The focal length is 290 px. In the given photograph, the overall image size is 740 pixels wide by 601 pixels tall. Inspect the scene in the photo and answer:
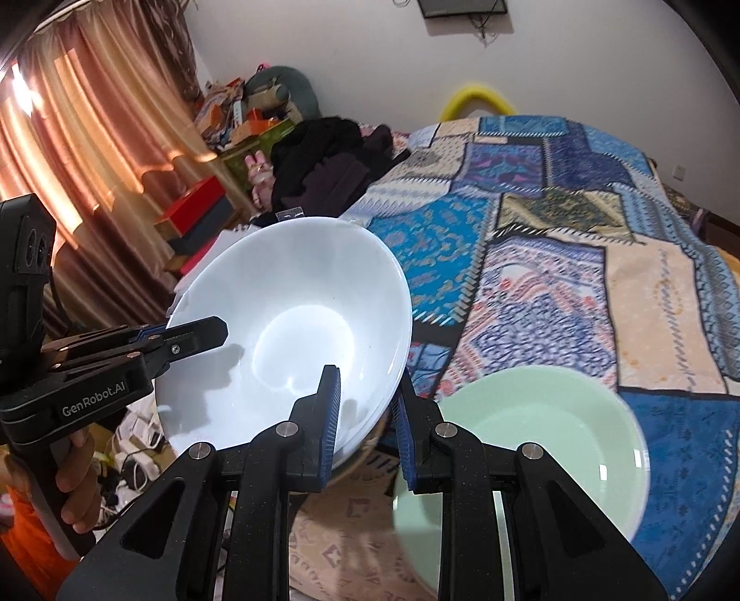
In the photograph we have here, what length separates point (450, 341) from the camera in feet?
0.860

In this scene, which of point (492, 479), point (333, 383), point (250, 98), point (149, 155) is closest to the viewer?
point (492, 479)

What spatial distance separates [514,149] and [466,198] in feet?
0.959

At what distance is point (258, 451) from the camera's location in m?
0.064

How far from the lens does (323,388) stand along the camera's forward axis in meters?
0.095

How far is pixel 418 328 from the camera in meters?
0.288

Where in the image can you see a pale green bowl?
[546, 435]

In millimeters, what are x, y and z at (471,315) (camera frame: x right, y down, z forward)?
(111, 8, 277)

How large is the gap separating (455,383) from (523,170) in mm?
485

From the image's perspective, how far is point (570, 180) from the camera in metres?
0.395

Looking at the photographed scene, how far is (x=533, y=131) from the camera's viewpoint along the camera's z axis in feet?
1.672

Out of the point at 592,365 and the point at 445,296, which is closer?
the point at 592,365

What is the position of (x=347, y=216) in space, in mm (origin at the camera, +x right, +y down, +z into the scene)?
(-31, -184, 562)

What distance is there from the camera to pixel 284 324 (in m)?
0.162

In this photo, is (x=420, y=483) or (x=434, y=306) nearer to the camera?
(x=420, y=483)

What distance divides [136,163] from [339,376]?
1.714 m

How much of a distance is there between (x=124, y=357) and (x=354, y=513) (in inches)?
7.24

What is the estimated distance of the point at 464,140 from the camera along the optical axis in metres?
0.597
